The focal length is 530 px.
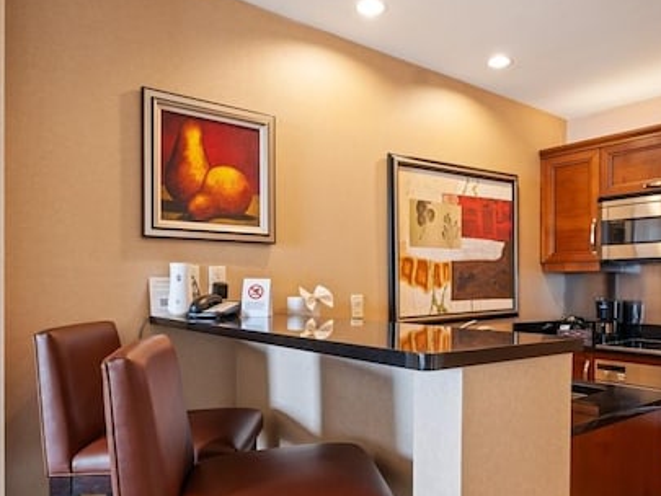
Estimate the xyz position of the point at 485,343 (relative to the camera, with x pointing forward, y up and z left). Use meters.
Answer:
(1.22, -0.22, -0.36)

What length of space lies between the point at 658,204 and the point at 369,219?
1.83m

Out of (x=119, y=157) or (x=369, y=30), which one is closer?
(x=119, y=157)

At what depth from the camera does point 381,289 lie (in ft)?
9.59

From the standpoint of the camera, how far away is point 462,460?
107 cm

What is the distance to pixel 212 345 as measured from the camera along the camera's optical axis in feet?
7.81

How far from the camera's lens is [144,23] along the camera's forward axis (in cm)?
229

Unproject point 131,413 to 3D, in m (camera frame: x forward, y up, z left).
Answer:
(1.00, -0.31, 0.37)

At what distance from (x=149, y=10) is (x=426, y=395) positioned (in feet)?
6.51

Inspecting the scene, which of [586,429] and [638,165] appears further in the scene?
[638,165]

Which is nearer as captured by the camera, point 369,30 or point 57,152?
point 57,152

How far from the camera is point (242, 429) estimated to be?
182cm

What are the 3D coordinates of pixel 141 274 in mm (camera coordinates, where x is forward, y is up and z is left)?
(2216, -113, 763)

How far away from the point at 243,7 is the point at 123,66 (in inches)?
26.1

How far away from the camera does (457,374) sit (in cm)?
108

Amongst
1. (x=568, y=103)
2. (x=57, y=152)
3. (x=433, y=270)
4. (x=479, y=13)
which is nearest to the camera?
(x=57, y=152)

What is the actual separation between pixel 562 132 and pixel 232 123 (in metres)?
2.78

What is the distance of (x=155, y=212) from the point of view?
2.24 m

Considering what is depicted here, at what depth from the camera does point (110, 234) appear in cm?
216

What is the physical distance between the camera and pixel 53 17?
208 cm

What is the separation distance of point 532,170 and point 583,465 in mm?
2826

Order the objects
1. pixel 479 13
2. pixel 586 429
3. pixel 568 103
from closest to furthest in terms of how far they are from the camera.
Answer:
1. pixel 586 429
2. pixel 479 13
3. pixel 568 103

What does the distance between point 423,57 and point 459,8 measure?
1.86 ft
